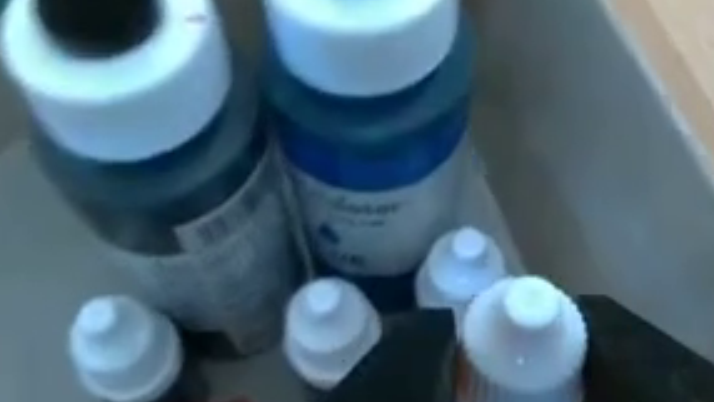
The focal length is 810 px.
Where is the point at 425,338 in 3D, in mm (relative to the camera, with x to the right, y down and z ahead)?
(8, 15, 90)

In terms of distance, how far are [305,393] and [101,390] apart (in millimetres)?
45

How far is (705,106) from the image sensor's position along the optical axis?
8.33 inches

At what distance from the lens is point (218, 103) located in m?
0.116

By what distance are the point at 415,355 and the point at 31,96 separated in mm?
61

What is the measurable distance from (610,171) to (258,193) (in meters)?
0.062

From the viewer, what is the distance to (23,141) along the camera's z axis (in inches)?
8.28

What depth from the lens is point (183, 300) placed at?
14.8 centimetres

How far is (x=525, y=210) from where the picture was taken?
0.181 meters

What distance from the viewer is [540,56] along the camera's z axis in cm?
15.2

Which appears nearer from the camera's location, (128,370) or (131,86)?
(131,86)

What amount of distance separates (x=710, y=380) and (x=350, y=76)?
0.062 meters

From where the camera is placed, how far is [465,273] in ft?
0.462

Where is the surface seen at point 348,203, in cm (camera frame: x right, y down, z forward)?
(-0.1, 0.0, 13.7)

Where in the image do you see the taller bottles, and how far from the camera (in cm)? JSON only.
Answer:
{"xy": [355, 11], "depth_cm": 10.7}

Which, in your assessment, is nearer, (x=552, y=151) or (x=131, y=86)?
(x=131, y=86)

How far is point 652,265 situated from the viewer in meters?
0.135

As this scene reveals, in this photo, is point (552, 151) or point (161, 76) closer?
point (161, 76)
